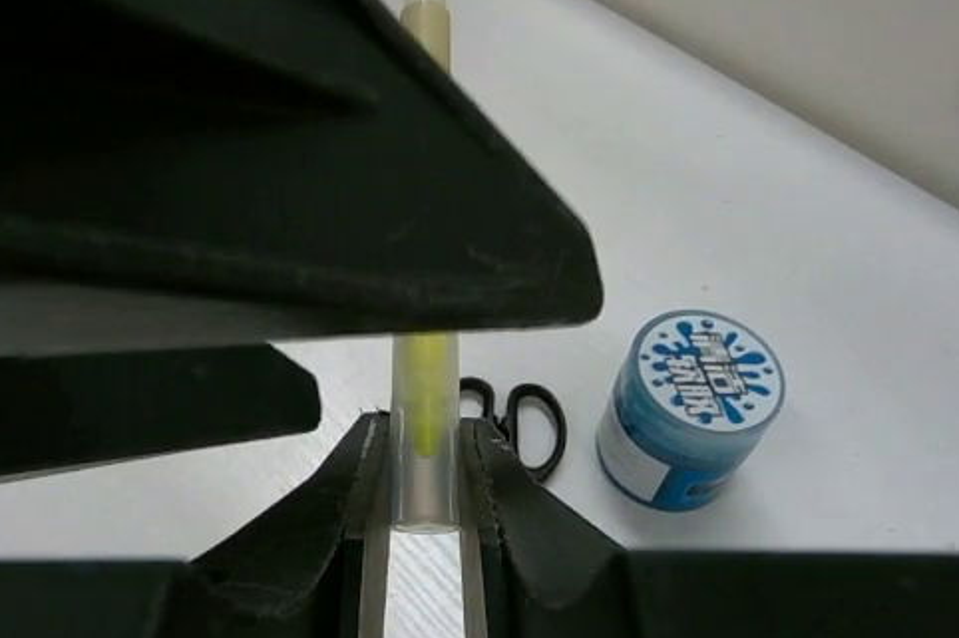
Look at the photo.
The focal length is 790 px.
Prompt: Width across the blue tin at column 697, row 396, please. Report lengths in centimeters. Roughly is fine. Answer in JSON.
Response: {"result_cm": 6}

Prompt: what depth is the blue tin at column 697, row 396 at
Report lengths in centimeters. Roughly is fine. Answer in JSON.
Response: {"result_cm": 31}

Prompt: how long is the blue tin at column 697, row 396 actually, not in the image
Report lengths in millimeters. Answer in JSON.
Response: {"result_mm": 91}

